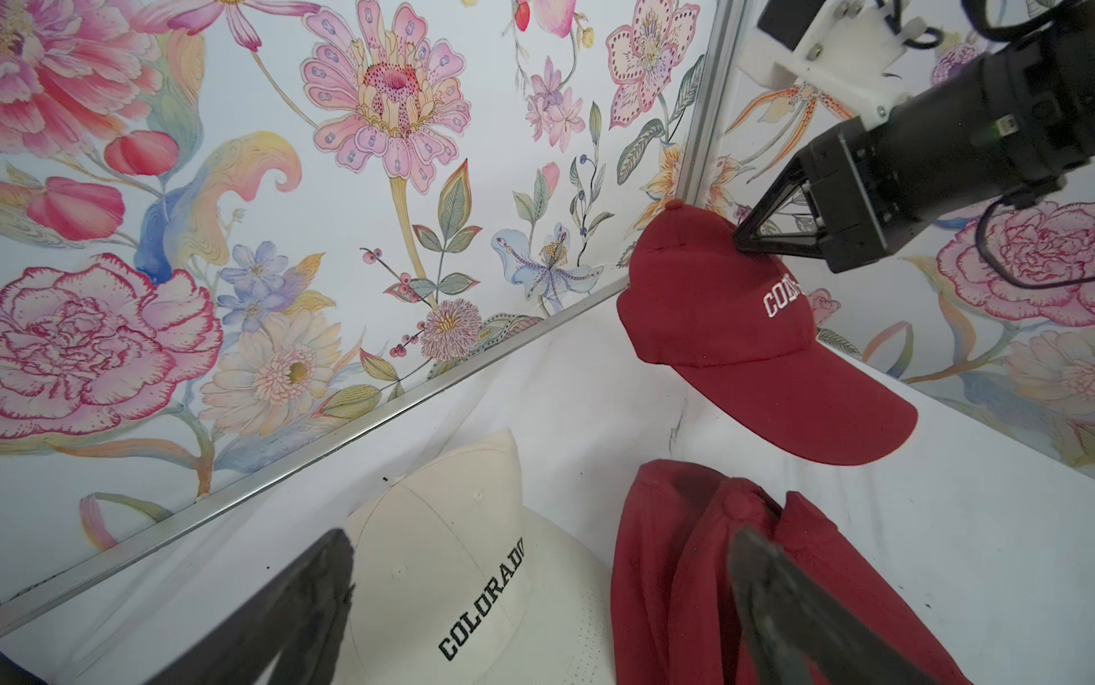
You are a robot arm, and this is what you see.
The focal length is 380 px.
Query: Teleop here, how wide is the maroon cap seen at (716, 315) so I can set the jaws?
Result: The true width of the maroon cap seen at (716, 315) is 0.095 m.
